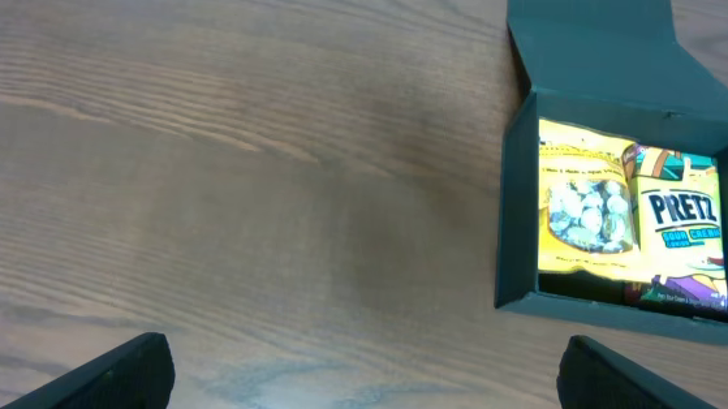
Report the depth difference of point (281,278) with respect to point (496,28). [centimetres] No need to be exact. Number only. -12
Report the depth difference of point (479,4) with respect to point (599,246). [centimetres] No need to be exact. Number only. 15
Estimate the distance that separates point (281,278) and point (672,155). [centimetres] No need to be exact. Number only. 39
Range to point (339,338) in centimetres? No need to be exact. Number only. 36
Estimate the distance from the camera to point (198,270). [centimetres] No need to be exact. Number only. 38
